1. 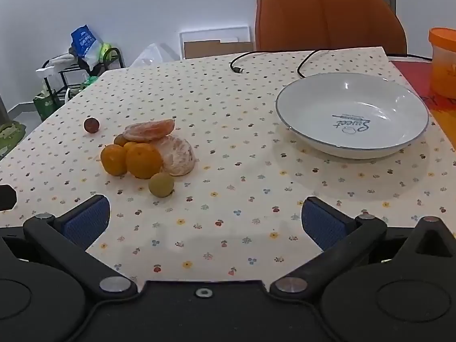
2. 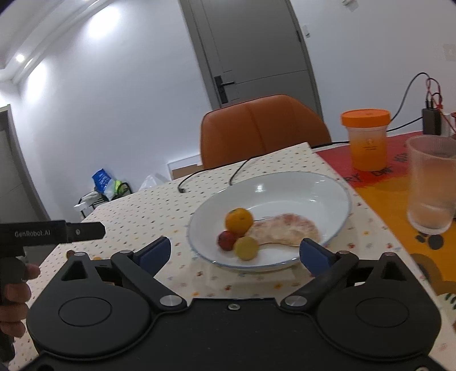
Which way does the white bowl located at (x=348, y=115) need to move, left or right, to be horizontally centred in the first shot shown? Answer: Left
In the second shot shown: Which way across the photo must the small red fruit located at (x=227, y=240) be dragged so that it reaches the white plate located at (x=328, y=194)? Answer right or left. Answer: Right
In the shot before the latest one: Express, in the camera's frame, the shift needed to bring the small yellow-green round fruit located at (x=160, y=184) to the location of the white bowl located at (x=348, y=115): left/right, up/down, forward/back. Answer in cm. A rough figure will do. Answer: 25 cm to the right, 8 cm up and 7 cm forward
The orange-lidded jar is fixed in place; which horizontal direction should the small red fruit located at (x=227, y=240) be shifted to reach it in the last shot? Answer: Right
